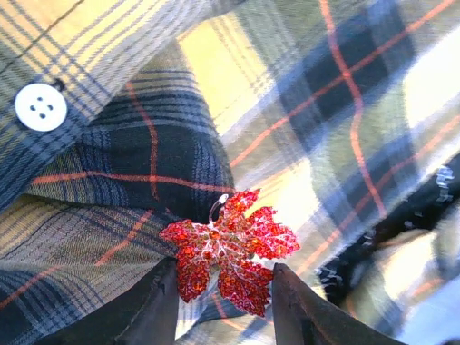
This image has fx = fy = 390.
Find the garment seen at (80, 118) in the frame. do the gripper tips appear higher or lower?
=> Lower
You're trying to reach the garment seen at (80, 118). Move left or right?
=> Left
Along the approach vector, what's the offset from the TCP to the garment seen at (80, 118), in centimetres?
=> ~2.4 cm
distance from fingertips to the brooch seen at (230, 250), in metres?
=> ~0.014 m
